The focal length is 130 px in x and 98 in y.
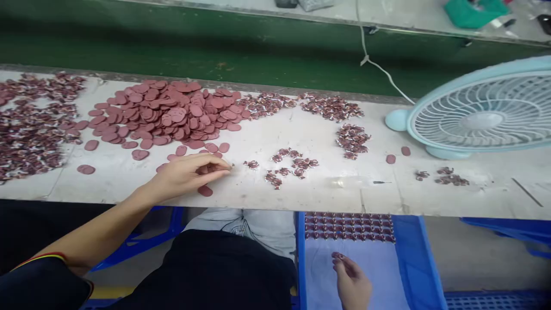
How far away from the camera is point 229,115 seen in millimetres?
336

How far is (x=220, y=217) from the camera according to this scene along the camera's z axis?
405 mm

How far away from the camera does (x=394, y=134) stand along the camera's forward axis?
375 millimetres

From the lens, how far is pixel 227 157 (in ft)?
1.078

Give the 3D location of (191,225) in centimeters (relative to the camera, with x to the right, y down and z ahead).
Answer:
(-24.0, 26.5, 40.2)

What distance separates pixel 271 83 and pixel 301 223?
0.576 metres

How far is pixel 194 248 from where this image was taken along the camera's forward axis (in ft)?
1.366

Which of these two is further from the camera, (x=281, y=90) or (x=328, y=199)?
(x=281, y=90)

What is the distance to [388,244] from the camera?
498 mm

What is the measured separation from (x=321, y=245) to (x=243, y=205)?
424 millimetres

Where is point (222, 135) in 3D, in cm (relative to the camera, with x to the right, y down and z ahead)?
(-12.4, -7.7, 34.4)

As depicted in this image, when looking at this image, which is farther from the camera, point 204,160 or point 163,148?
point 163,148

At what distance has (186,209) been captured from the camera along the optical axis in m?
0.869

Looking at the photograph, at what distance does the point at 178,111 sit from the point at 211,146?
12.1cm

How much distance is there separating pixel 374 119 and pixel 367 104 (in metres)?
0.065

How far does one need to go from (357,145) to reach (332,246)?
1.640 feet

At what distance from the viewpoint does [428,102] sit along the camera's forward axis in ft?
0.932

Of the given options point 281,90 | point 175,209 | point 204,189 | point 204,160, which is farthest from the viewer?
point 175,209

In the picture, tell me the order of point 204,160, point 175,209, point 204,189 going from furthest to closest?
1. point 175,209
2. point 204,189
3. point 204,160

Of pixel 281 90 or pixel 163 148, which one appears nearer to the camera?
pixel 163 148

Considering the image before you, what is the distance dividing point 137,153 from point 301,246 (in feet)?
1.862

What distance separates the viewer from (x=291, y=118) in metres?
0.365

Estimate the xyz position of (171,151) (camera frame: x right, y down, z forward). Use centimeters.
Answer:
(-24.0, -2.2, 32.5)
